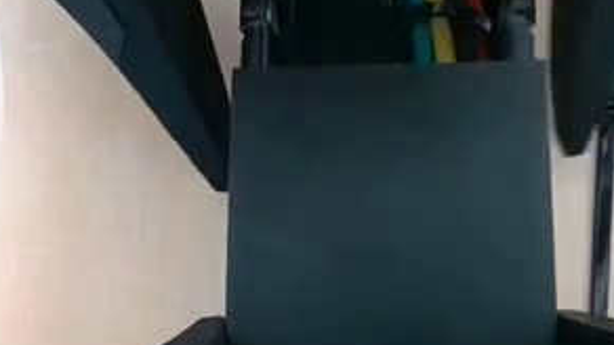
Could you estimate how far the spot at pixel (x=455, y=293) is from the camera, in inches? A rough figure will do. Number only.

4

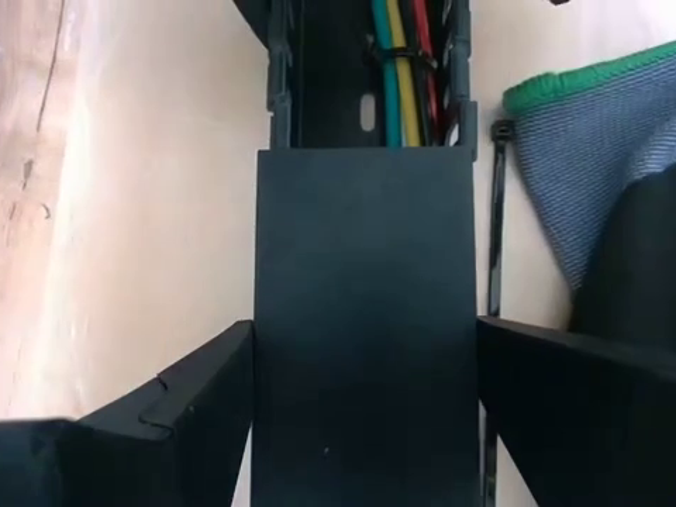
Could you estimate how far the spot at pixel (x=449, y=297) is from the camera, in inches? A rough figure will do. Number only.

4

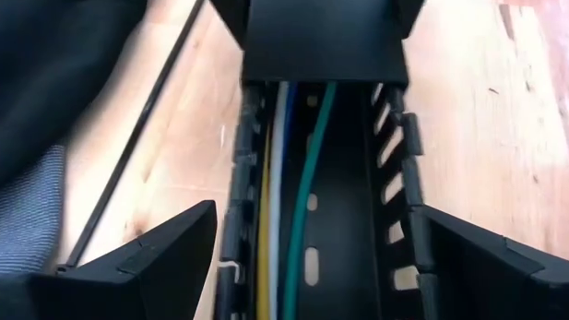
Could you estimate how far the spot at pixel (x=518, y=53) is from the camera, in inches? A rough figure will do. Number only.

6

